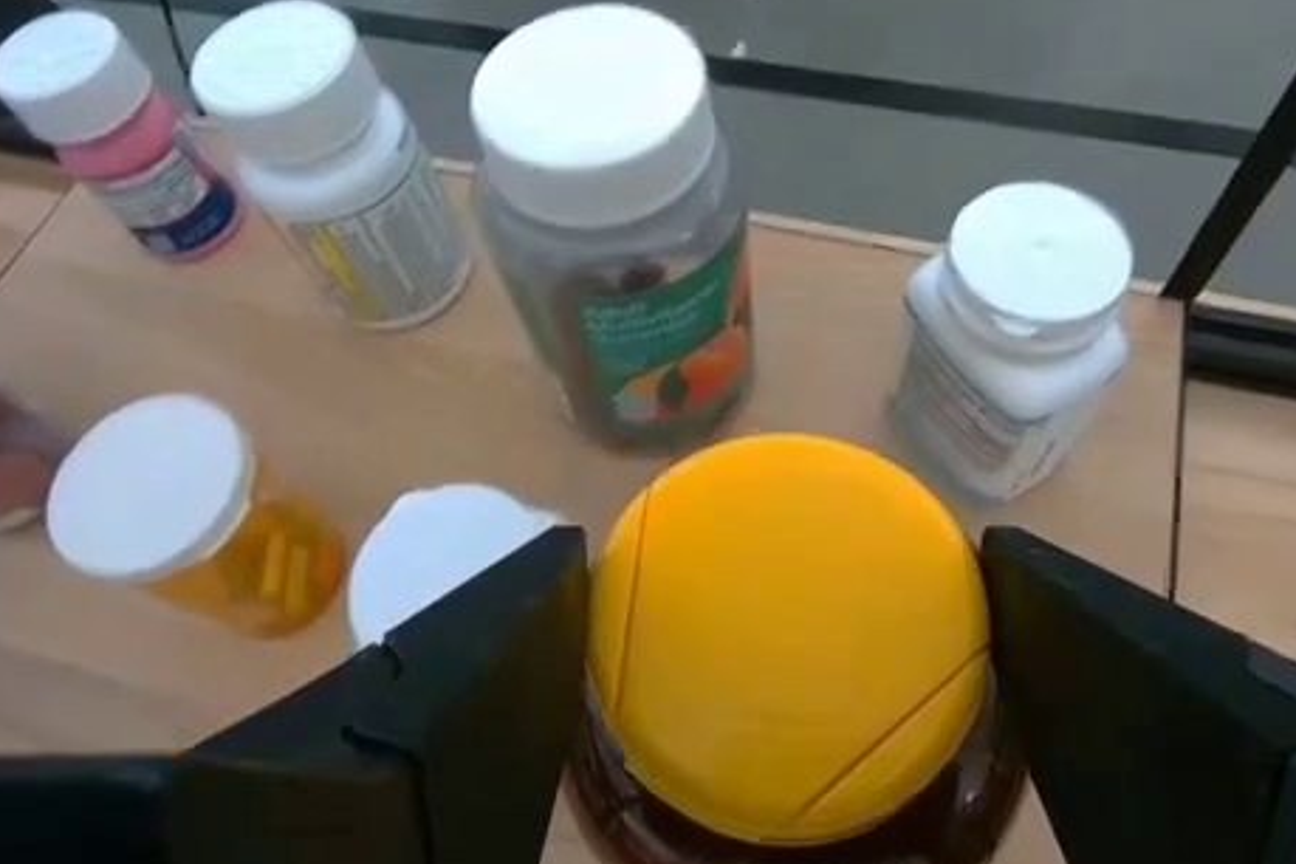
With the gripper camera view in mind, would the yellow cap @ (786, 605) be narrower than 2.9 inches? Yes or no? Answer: yes
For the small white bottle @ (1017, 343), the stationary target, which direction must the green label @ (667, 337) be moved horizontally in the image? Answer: right
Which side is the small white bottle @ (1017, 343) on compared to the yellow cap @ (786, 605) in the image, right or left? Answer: right
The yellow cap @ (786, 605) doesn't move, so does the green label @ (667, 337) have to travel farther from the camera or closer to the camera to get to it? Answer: closer
